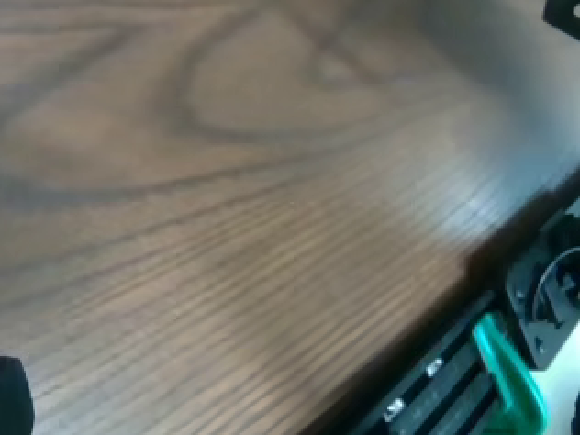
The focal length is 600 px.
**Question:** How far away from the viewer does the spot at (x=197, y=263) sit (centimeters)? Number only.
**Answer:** 26.5

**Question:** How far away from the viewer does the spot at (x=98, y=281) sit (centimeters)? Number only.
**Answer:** 23.4

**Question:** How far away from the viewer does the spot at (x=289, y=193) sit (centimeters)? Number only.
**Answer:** 30.8

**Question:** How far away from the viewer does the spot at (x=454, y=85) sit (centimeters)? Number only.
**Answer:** 43.4

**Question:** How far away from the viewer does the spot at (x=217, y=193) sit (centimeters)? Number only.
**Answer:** 27.9

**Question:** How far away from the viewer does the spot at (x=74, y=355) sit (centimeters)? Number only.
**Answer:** 22.4

